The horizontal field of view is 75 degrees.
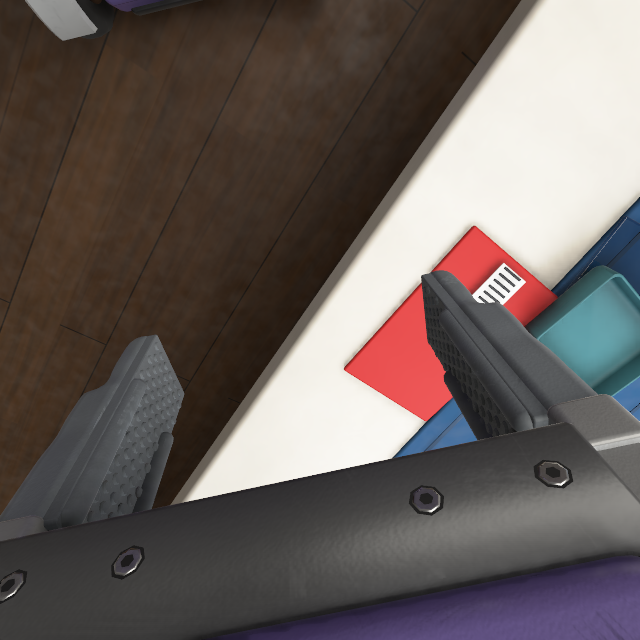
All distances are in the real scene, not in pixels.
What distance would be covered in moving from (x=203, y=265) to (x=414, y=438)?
0.846 meters

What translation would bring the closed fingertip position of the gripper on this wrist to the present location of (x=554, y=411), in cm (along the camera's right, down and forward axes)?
(5.3, 1.1, -7.5)

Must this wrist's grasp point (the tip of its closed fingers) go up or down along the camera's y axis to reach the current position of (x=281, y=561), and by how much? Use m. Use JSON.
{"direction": "down", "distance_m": 0.025}

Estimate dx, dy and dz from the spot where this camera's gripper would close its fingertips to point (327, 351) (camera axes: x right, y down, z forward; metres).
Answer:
(0.018, 0.031, 0.342)

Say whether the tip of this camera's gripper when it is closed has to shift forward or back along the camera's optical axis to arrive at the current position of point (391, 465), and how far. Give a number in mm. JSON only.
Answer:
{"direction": "back", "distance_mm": 89}

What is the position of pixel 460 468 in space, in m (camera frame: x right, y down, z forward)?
(0.021, 0.022, 0.061)

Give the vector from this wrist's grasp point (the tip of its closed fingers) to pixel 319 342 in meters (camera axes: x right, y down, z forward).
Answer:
(0.008, 0.020, 0.335)

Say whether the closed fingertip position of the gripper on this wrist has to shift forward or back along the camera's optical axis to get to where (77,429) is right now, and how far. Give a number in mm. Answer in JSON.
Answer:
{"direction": "back", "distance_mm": 47}

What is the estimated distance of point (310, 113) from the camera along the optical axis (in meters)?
1.034

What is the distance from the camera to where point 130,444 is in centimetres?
11.5

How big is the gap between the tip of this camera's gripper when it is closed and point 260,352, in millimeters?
1214

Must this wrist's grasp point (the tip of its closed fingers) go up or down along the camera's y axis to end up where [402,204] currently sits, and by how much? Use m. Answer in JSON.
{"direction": "up", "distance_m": 0.123}

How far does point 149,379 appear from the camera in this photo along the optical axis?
13.4cm

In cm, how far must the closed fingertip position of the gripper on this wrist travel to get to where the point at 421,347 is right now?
36.4

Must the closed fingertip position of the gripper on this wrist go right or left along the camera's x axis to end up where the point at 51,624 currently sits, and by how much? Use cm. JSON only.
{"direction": "left", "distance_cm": 2.6}

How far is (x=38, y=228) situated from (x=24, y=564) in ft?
4.260

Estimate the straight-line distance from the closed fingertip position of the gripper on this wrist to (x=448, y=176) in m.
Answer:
0.326

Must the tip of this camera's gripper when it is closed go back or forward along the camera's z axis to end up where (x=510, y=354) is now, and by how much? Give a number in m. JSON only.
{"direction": "back", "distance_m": 0.057}

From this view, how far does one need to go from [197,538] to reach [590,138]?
0.490 meters

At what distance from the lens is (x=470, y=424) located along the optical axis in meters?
0.113
